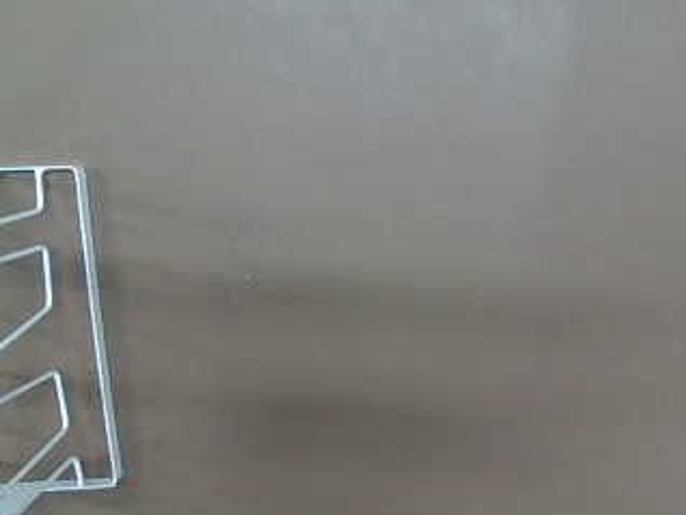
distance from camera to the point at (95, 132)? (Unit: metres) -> 0.564
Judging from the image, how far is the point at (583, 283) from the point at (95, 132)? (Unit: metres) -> 0.341
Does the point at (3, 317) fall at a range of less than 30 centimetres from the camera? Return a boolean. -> False
